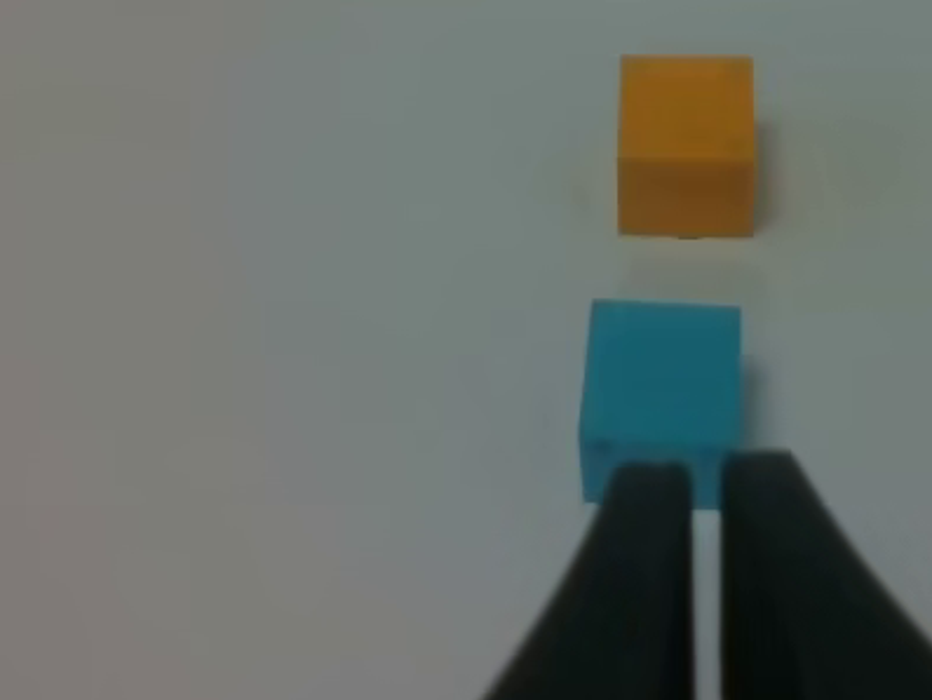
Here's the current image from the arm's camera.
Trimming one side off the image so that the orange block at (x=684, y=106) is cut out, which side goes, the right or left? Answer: right
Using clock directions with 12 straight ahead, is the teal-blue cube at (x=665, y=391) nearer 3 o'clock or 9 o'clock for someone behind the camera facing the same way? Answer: 3 o'clock
